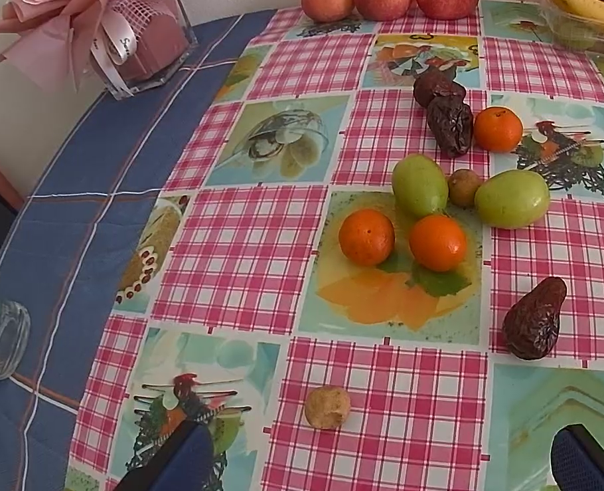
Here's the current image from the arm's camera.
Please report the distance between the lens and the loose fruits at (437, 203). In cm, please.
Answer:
25.2 cm.
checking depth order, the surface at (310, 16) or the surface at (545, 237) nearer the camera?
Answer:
The surface at (545, 237).
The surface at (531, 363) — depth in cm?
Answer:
20.1 cm.
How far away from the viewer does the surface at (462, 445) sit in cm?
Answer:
18.8 cm.
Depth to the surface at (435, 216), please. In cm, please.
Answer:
24.0 cm.
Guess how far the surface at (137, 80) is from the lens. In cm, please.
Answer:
52.6 cm.
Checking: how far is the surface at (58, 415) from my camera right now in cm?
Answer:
28.0 cm.
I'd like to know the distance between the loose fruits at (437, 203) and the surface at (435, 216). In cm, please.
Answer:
1.6 cm.
